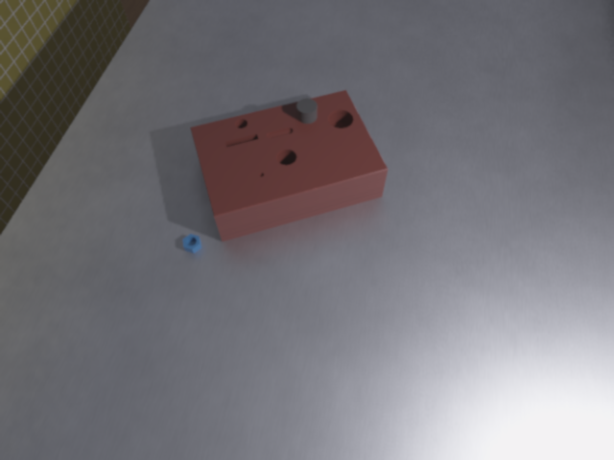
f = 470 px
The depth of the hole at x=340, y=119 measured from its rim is 1.8 cm.
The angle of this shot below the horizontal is 59°.
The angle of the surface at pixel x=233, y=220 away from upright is 0°.
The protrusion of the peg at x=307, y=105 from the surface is 1.5 cm.
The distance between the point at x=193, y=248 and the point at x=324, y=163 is 15.4 cm.
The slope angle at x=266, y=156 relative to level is 0°.
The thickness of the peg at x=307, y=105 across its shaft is 2.1 cm.
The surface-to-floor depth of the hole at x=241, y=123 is 1.1 cm.
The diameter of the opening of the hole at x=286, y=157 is 2.0 cm.
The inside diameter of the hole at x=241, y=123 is 1.3 cm.
